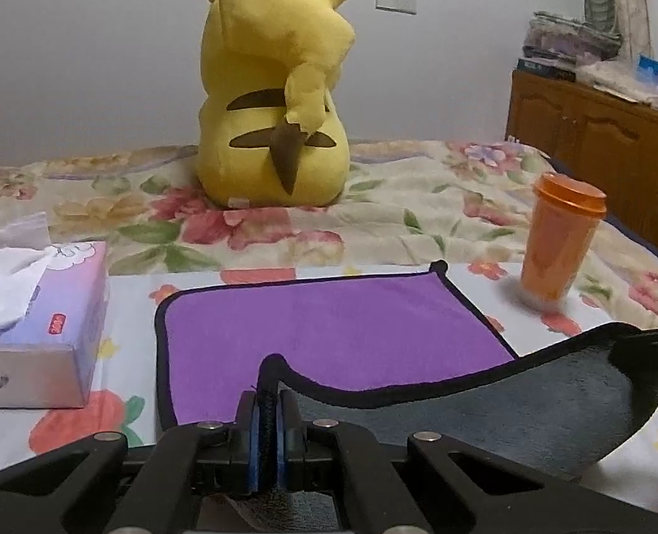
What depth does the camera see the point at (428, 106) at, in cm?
179.7 centimeters
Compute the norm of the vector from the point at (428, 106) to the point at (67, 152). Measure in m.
1.393 meters
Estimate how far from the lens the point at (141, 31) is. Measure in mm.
1336 millimeters
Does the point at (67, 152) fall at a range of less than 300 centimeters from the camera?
Yes
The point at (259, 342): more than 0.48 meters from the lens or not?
No
